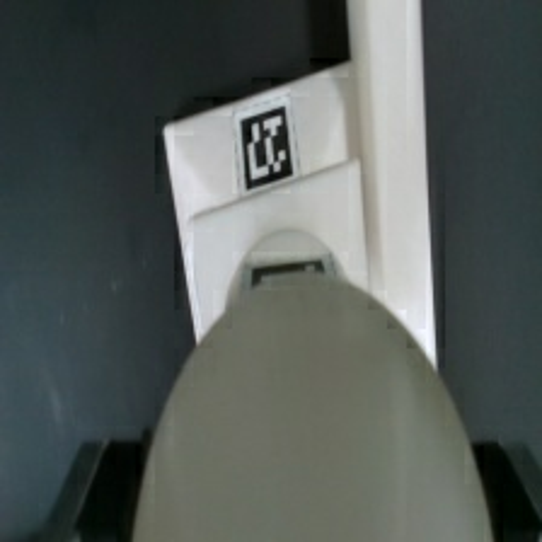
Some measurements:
Query: What's the depth to point column 381, row 298? Tell me briefly.
Result: Depth: 165 mm.
Query: Does the rail seen at column 388, row 73 sit beyond the 60 mm mark from the camera? True or false?
Result: True.
Query: For my depth test, please say which of point column 407, row 32 and point column 448, row 323 is the farther object. Answer in a sentence.
Result: The more distant is point column 448, row 323.
Query: Tell me if point column 151, row 429 is farther away than point column 107, row 37. True or false?
Result: True.
Query: distance between point column 151, row 429 and point column 107, row 37? Tell me briefly.
Result: roughly 107 mm
Query: In three-dimensional space, how far apart are the rail seen at column 388, row 73 and point column 407, row 32? Tell me briefly.
Result: 11 mm
Query: How far away does point column 407, row 248 sit from the point where this was shot? Tell me briefly.
Result: Roughly 158 mm from the viewpoint.
